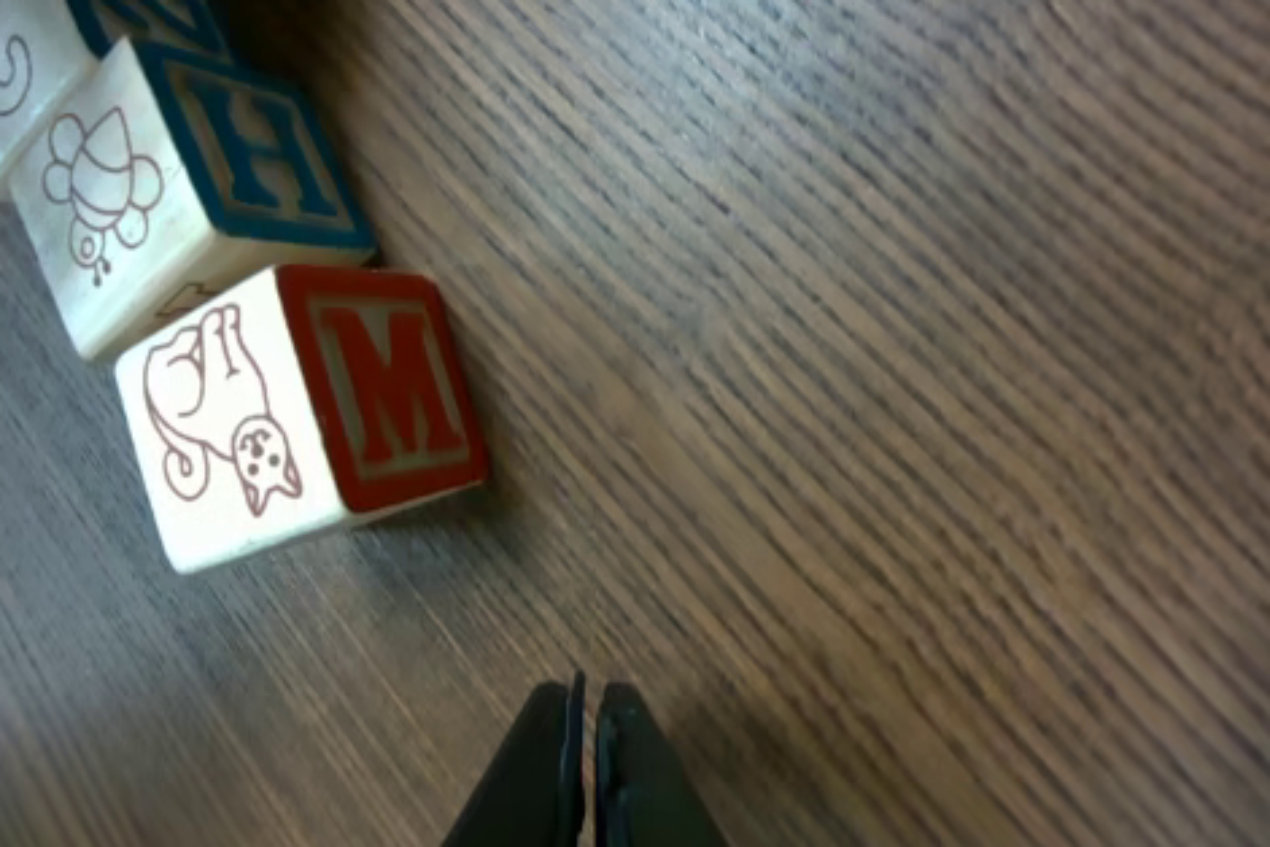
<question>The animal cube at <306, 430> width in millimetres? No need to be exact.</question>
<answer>About 29 mm, judging by the image.</answer>
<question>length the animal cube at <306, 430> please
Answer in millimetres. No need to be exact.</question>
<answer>I'd put the animal cube at <306, 430> at 41 mm.</answer>
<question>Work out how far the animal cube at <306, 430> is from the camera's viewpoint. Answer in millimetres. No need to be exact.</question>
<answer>The depth is 95 mm.</answer>
